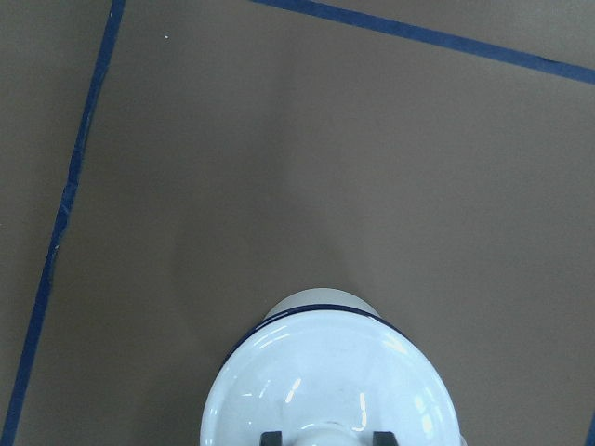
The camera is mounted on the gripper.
Quick one: depth of the spot at pixel (94, 359)?
[A] 12.1 in [B] 52.5 in [C] 25.2 in
[A]
distance from camera to the spot at pixel (396, 90)?
[A] 1.4 in [B] 5.7 in [C] 2.8 in [D] 11.7 in
[D]
the spot at pixel (321, 321) further from lens than the spot at pixel (368, 76)
[A] Yes [B] No
[B]
